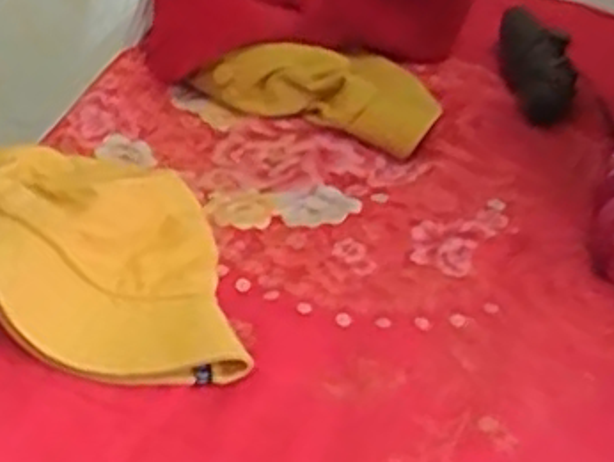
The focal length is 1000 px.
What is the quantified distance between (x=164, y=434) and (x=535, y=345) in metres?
0.248

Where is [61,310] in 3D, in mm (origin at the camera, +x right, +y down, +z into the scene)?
(-150, 48, 598)

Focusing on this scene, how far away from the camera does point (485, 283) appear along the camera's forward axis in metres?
0.706

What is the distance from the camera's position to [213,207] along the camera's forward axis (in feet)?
2.409

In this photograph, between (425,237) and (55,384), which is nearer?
(55,384)

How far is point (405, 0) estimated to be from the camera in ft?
2.967

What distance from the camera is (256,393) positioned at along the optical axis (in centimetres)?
60.3

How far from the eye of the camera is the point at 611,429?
619mm

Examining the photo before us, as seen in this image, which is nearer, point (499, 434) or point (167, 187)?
point (499, 434)

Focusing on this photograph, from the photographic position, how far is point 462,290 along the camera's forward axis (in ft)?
2.284

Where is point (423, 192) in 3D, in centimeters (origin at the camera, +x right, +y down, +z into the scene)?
(8.4, -2.8, 75.7)

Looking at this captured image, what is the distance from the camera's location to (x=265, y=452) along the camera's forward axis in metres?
0.566

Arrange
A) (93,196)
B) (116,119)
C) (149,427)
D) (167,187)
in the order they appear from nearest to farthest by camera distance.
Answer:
(149,427)
(93,196)
(167,187)
(116,119)

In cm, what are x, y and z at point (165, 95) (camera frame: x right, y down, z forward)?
(-11.4, -11.0, 80.6)

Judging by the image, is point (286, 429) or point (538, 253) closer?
point (286, 429)

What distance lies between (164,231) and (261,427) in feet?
0.541

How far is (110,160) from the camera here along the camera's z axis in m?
0.730

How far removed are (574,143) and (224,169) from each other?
0.288 m

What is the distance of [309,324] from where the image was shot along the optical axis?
2.136 ft

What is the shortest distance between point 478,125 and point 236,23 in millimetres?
209

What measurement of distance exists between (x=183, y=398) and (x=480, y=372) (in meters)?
0.186

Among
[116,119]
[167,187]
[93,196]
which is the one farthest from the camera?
[116,119]

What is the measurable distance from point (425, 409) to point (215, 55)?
1.140 feet
